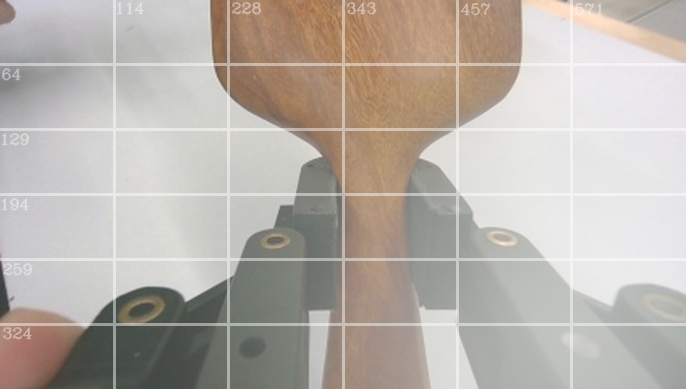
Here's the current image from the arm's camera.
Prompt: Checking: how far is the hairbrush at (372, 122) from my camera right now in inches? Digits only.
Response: 3.7

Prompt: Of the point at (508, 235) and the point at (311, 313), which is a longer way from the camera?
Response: point at (311, 313)

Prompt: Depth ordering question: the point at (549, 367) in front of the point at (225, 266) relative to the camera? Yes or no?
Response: yes

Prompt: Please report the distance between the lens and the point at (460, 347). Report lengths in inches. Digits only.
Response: 6.1

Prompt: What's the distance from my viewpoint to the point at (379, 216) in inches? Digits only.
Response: 3.6

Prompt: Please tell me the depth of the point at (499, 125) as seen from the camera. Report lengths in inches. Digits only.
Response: 10.0

